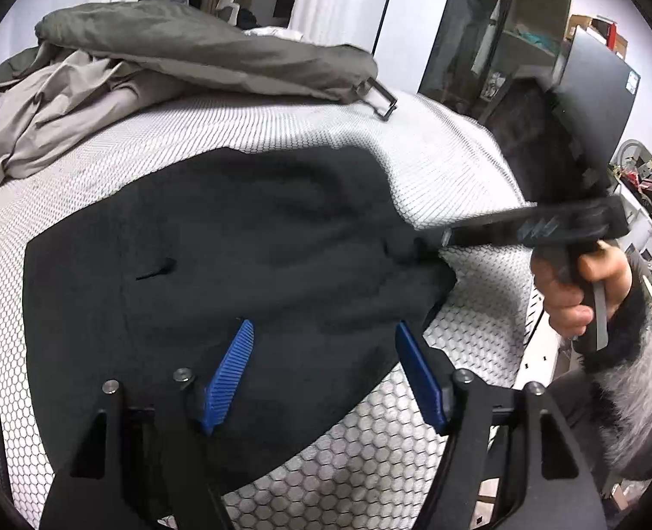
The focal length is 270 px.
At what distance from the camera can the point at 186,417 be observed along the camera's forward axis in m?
0.058

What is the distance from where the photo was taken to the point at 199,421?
5.8 centimetres

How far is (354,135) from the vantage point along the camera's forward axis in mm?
482

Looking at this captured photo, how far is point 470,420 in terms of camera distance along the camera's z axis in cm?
5.6

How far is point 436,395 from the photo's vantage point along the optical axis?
0.071 meters

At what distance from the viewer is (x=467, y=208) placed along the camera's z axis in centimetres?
39.9
